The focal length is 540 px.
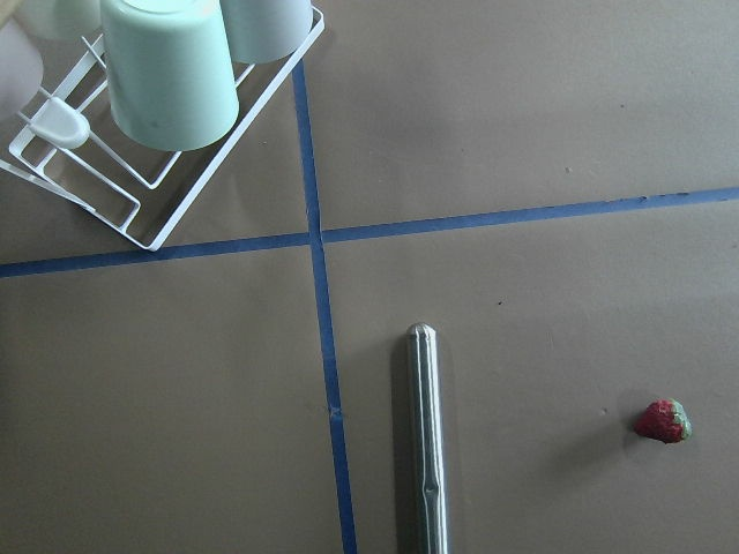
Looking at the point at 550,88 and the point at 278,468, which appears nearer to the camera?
the point at 278,468

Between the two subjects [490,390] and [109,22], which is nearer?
[109,22]

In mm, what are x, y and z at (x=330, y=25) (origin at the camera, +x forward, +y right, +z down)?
(426, -31, -202)

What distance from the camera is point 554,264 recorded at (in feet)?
1.374

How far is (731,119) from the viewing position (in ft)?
1.435

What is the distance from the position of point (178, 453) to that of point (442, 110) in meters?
0.328

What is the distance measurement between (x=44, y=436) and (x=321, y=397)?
0.660 ft

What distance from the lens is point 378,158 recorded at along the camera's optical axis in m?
0.419

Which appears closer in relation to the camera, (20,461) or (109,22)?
(109,22)

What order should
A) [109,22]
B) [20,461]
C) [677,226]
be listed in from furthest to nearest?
[677,226] > [20,461] > [109,22]

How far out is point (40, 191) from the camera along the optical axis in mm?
403

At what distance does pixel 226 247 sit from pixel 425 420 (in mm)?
195

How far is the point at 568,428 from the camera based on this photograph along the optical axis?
0.408 meters

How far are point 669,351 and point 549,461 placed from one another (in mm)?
127

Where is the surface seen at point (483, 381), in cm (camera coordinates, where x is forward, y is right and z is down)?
(40.8, 8.6, 7.7)

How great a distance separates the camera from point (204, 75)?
0.953 ft

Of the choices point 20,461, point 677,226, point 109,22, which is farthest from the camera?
point 677,226

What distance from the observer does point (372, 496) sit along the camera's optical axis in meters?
0.395

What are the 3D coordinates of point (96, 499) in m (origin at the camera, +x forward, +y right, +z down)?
(0.385, -0.197, 0.158)

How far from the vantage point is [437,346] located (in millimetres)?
401

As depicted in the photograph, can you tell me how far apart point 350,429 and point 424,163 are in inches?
8.34

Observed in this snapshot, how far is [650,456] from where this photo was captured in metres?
0.409

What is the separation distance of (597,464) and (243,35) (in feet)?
1.269
